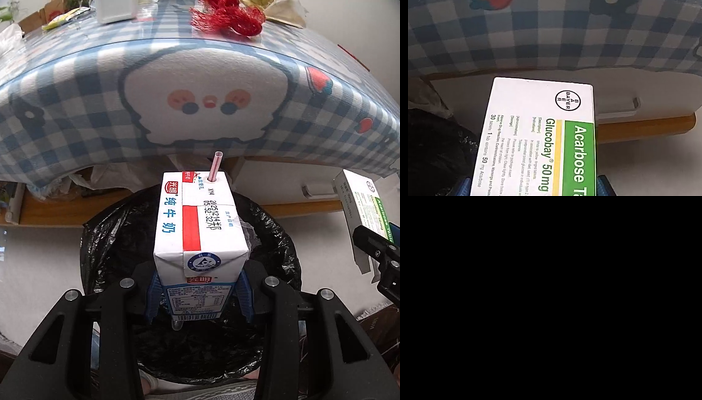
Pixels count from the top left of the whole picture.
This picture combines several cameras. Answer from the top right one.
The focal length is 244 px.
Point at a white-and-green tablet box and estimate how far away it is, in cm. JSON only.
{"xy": [541, 175], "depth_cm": 11.4}
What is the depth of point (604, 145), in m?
0.543
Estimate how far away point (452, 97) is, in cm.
26.8
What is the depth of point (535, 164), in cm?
11.7
